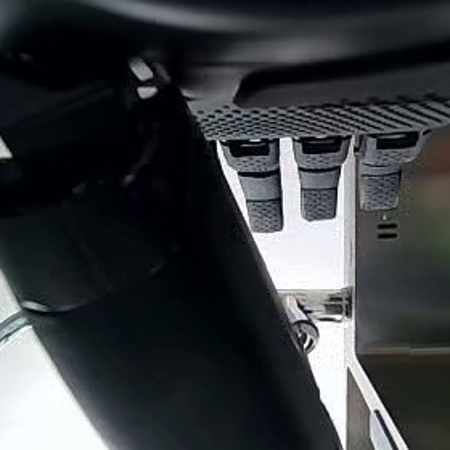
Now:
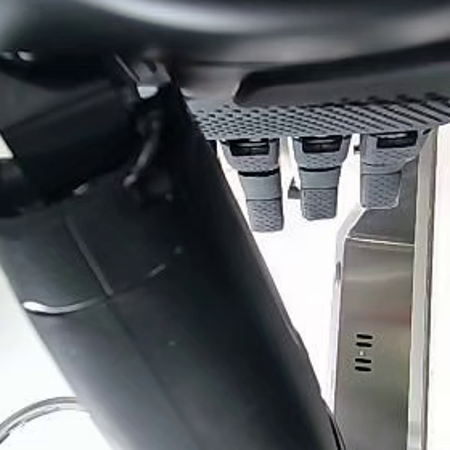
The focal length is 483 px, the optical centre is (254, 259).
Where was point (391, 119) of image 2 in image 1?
on the gripper
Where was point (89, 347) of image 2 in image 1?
on the gripper
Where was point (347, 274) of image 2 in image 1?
hidden
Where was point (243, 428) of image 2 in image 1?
on the gripper
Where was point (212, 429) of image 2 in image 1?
moved
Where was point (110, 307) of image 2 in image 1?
on the gripper
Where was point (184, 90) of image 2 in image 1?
on the gripper
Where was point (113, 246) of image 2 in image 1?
on the gripper
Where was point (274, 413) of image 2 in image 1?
on the gripper
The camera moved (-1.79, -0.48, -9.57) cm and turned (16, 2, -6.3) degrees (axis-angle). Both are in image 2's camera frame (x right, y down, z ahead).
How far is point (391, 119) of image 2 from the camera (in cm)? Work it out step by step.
Match in image 1: it moves with the camera, so can't triangulate
Depth by eye ~ 8.6 cm
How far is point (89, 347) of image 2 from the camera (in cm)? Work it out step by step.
Match in image 1: it moves with the camera, so can't triangulate
Depth by eye ~ 6.8 cm
